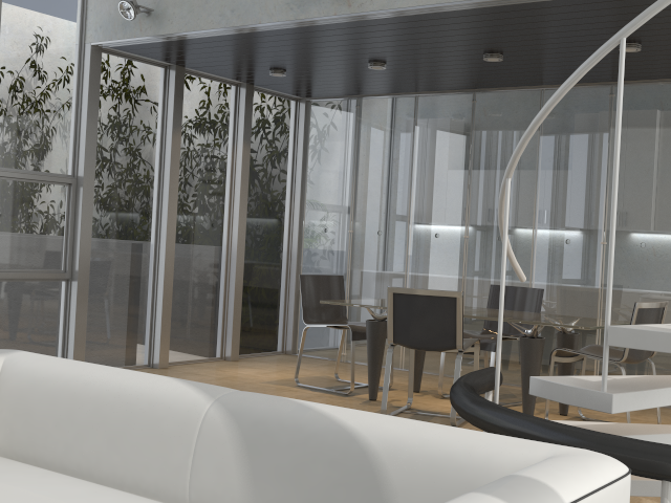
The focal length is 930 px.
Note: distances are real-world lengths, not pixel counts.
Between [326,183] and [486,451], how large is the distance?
7.38 meters

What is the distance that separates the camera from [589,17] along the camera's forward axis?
5696mm

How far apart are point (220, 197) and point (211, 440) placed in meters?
6.33

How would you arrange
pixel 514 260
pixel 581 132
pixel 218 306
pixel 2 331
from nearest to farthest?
pixel 514 260
pixel 2 331
pixel 581 132
pixel 218 306

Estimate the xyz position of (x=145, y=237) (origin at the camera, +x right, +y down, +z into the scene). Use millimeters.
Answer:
(-1668, -125, 8310)

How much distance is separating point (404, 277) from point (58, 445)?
6050mm

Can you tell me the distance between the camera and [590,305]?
784cm

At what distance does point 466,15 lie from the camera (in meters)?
5.86

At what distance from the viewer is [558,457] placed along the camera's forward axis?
2228 mm

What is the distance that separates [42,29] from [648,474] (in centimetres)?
625

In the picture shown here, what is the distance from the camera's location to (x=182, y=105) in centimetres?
842

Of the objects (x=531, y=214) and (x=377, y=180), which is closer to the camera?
(x=531, y=214)

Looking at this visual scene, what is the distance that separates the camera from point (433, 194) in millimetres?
8848

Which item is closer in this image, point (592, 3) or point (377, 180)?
point (592, 3)

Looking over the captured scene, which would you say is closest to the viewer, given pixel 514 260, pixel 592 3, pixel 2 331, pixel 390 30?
pixel 514 260

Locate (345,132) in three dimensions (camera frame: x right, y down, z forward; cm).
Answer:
(10, -121, 947)

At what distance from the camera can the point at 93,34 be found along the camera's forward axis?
299 inches

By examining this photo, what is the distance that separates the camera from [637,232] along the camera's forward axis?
7629 millimetres

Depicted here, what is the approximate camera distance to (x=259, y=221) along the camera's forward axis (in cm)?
949

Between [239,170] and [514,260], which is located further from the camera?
[239,170]

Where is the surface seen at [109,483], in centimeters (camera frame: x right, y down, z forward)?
(-73, 75, 309)

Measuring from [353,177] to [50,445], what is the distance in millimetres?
6387

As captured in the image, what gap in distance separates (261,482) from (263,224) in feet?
22.7
